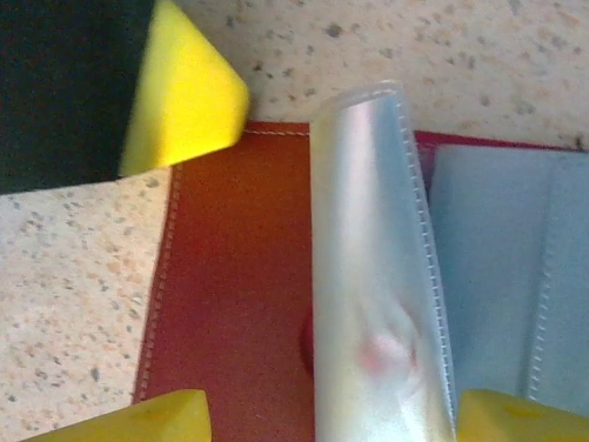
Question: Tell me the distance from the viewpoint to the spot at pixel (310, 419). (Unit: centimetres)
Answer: Approximately 12.6 cm.

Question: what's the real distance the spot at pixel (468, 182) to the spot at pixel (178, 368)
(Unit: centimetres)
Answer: Best guess: 10.3 cm.

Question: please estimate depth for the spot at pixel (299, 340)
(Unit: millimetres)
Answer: The camera is 126 mm from the spot at pixel (299, 340).

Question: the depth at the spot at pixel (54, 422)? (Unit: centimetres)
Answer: The camera is 17.5 cm from the spot at pixel (54, 422).

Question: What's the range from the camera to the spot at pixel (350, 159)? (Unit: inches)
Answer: Looks like 3.7 in.

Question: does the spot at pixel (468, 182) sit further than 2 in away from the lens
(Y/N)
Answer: Y

